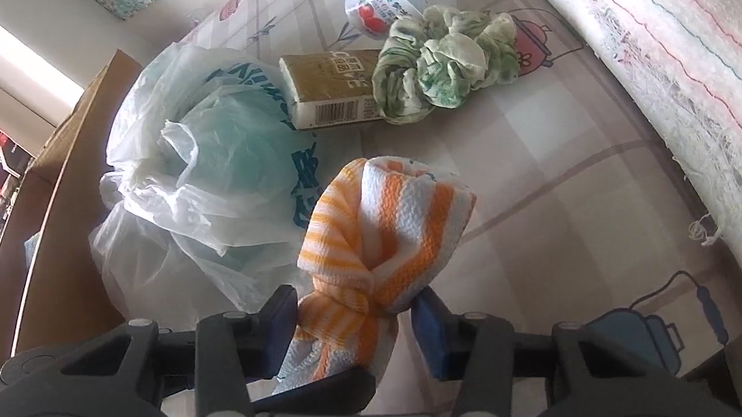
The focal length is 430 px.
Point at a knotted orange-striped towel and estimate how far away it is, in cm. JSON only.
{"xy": [393, 224], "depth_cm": 13.1}
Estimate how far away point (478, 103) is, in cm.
23.7
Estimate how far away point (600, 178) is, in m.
0.176
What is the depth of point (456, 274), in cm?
19.8
